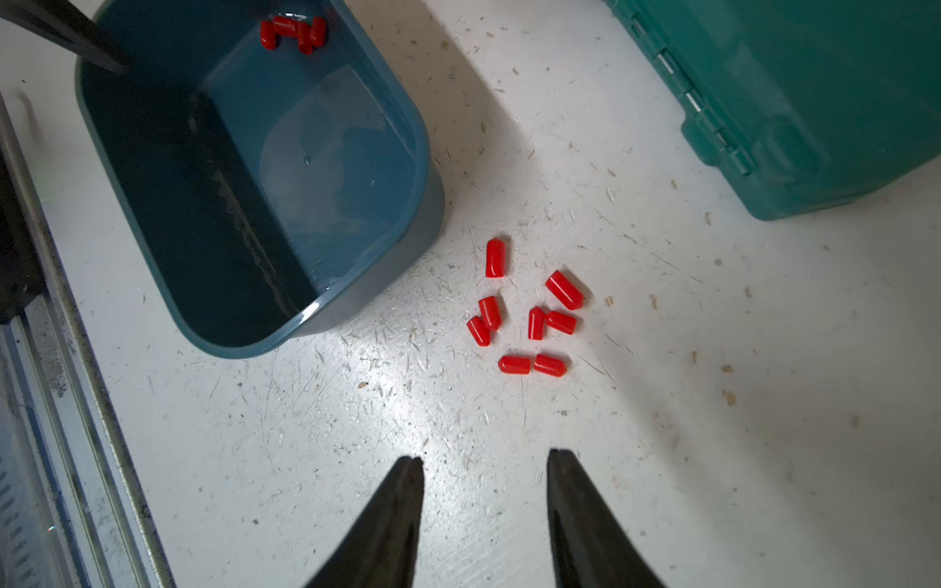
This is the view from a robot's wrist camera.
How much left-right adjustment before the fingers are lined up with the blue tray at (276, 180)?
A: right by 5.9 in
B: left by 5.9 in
B
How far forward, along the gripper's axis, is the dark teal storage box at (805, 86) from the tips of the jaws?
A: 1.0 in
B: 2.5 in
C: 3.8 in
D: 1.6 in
C
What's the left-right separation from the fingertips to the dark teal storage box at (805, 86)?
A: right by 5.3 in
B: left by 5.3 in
A
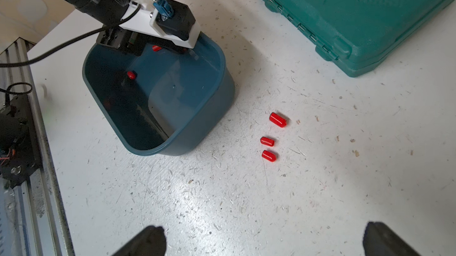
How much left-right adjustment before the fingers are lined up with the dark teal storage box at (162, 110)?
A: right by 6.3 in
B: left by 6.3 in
B
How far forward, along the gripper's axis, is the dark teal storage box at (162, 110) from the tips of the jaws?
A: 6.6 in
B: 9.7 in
B
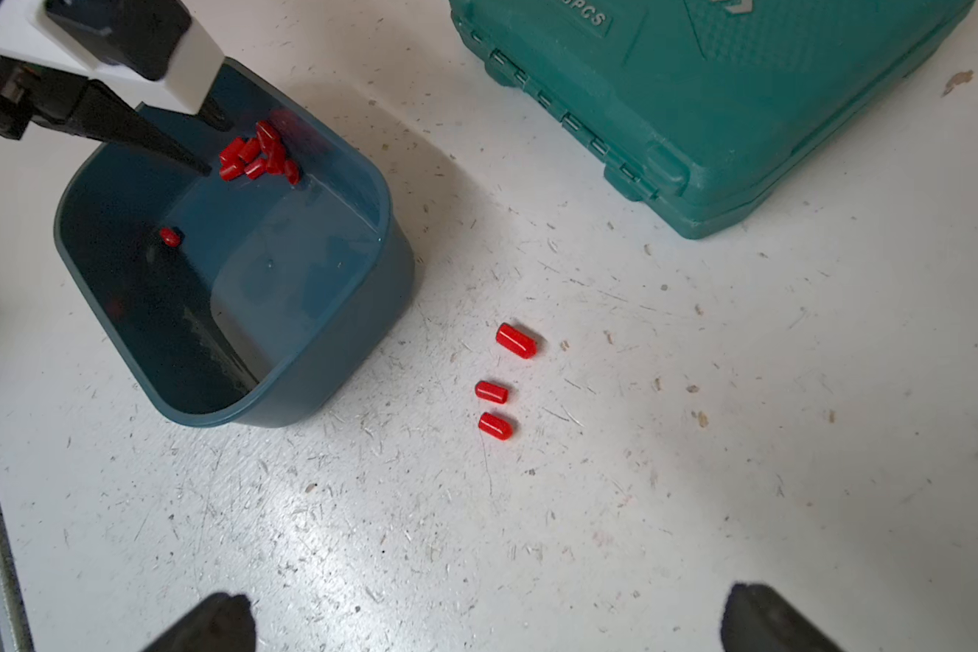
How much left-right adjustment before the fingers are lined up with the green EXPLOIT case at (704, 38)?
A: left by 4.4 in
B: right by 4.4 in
B
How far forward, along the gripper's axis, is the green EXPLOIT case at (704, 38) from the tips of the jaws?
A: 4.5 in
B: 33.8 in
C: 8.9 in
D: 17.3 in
C
